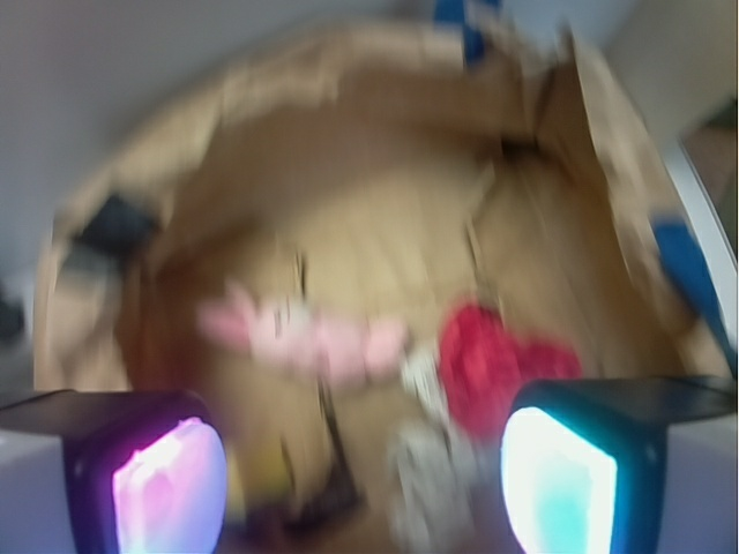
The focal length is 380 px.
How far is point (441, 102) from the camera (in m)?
0.178
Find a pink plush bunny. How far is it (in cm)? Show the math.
Pixel: (337, 349)
Endpoints: (293, 368), (307, 306)
Apparent size = √((307 − 293)² + (368 − 306)²) = 64 px
Physical size ≈ 3.2 cm
Depth = focal length × physical size ÷ apparent size = 380 × 3.2 ÷ 64 = 19.0 cm
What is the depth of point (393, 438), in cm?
21.1
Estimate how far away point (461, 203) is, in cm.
23.3
